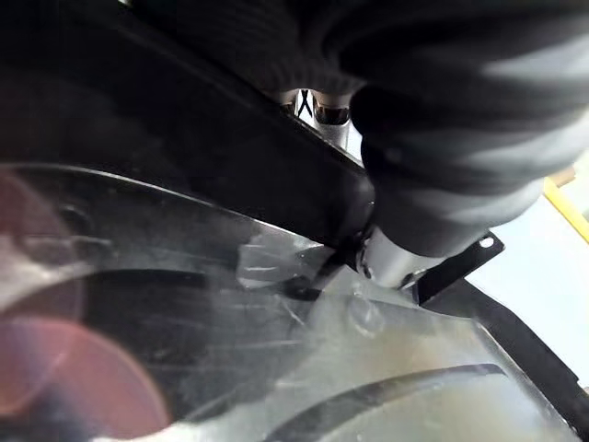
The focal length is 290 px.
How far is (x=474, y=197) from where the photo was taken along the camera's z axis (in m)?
0.064

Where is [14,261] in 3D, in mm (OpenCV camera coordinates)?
(-72, 6, 72)

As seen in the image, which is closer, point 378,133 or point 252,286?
point 378,133

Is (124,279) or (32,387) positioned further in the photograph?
(124,279)

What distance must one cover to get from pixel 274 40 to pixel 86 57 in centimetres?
5.3

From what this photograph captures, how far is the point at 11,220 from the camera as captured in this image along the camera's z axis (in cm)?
7.8

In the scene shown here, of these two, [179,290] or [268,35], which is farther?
[179,290]

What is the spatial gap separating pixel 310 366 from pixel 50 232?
0.093 metres

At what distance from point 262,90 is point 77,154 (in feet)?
0.210

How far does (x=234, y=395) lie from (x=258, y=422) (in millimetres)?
10

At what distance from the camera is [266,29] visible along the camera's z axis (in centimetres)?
6.4

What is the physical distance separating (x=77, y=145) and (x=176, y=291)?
2.22 inches

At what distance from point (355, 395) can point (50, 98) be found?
0.139 meters

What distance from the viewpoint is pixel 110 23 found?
2.89 inches

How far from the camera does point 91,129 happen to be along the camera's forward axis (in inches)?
3.56

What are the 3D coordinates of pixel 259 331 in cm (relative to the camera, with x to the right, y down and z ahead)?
(-1.5, 3.4, 10.4)

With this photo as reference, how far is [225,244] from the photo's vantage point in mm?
116

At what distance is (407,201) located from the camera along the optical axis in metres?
0.072

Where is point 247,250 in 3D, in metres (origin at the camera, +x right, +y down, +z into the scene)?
(-0.022, 0.006, 0.119)

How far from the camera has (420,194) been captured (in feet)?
0.225

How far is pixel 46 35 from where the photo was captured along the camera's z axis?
0.071 meters
